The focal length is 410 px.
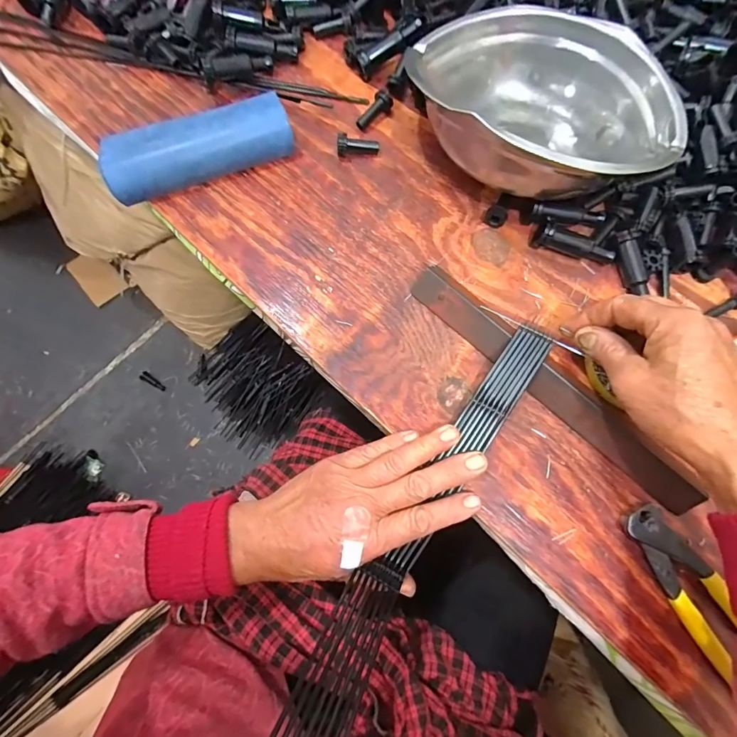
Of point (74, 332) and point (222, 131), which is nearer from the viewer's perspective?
point (222, 131)

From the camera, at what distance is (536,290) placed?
1.157 feet

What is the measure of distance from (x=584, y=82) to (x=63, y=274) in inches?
51.96

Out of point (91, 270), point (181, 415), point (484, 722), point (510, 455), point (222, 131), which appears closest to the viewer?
point (510, 455)

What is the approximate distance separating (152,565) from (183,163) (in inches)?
12.54

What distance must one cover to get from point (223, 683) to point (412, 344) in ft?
1.12

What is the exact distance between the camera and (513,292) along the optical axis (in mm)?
352

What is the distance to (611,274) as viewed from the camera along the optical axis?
0.36 m

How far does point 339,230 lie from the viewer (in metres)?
0.36

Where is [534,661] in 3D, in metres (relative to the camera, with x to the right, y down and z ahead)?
(0.177, 0.311, 0.436)

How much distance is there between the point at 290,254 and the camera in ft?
1.18

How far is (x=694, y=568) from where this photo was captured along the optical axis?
0.29m

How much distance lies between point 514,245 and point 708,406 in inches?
7.76

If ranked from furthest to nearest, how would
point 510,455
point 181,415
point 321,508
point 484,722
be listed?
point 181,415, point 484,722, point 510,455, point 321,508

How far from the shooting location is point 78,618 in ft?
0.88

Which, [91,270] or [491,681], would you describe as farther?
[91,270]

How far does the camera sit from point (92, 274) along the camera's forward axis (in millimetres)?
1171

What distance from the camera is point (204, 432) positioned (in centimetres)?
105.0

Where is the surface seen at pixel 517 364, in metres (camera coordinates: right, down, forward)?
(0.116, -0.003, 0.319)

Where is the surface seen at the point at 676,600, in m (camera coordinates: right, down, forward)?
(0.218, 0.164, 0.290)

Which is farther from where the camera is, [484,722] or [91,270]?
[91,270]

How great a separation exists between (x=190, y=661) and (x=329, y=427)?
10.47 inches

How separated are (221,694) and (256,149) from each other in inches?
18.85
